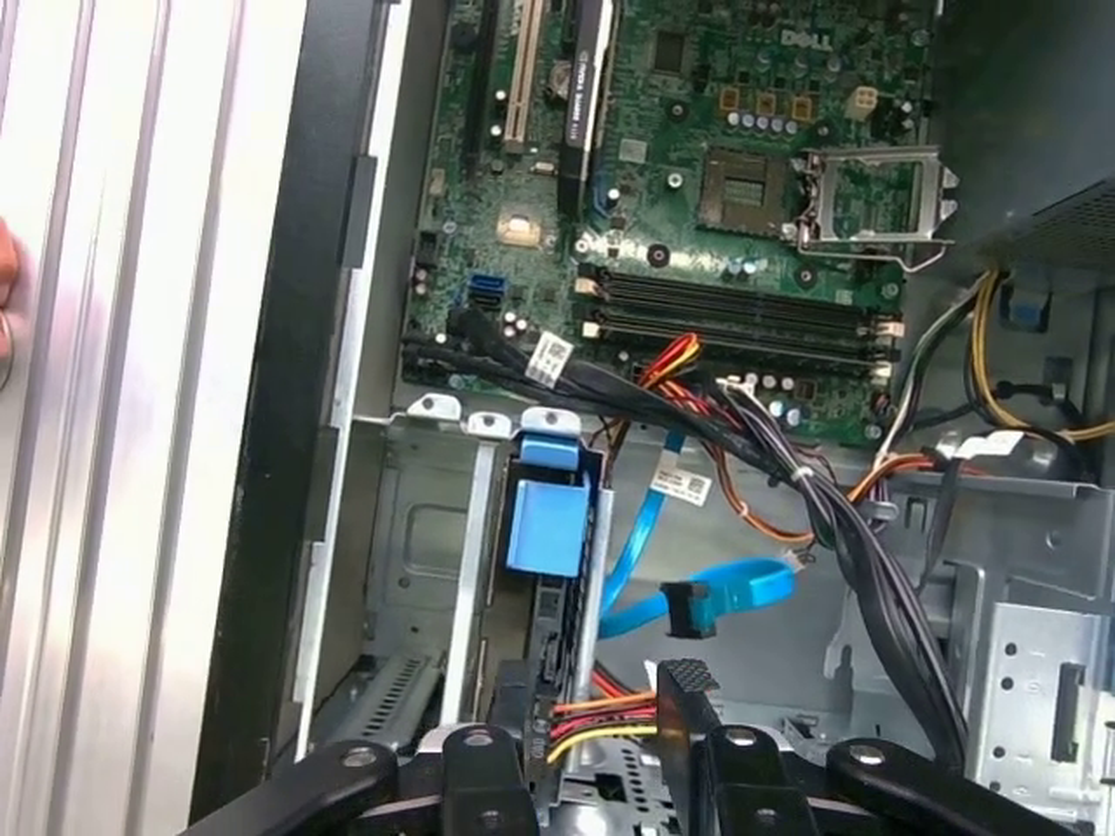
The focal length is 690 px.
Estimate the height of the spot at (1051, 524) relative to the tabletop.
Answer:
Its height is 0.130 metres.
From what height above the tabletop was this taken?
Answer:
The camera is at 0.357 metres.
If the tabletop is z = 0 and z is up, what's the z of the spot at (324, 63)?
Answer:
Its height is 0.173 metres.
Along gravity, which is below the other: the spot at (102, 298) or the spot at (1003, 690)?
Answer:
It's the spot at (102, 298).
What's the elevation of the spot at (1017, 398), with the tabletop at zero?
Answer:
Its height is 0.000 metres.
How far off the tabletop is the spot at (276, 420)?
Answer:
It's 0.173 metres up.
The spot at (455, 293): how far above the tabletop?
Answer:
It's 0.019 metres up.
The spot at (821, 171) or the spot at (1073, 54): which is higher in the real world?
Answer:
The spot at (1073, 54) is higher.
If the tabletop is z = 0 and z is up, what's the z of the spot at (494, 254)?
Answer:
It's 0.015 metres up.
